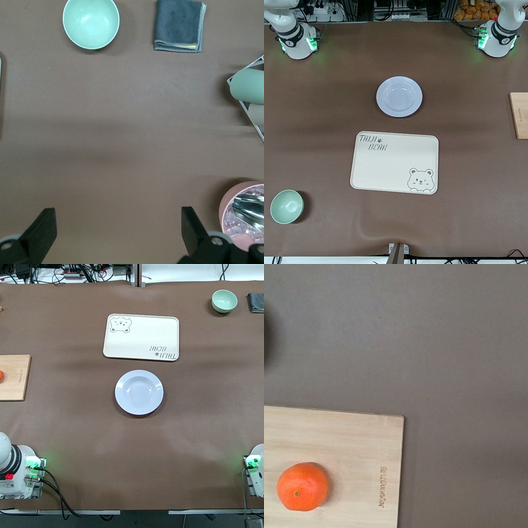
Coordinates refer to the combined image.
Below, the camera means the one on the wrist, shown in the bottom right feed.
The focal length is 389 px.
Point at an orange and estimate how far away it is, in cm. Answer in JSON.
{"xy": [303, 486], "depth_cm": 58.0}
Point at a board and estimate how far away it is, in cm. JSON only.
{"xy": [360, 441], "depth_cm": 62.1}
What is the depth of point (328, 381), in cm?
61.7
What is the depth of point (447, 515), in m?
0.651
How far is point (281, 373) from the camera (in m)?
0.617
